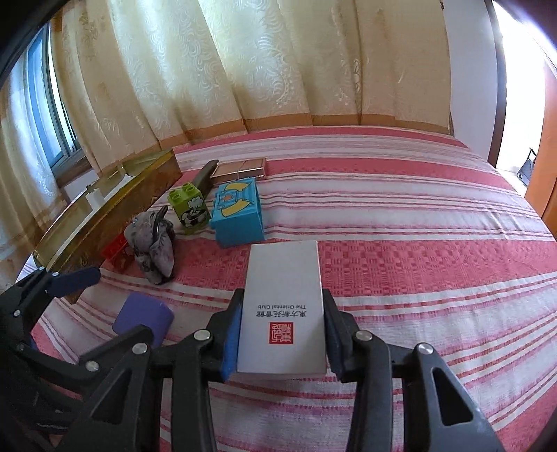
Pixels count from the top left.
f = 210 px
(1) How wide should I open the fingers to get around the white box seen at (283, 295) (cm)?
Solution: 3.9 cm
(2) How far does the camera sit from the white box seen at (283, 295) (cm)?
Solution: 10.4 cm
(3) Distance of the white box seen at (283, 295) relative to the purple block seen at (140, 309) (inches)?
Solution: 4.2 in
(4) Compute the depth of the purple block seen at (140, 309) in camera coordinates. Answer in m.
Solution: 0.123 m
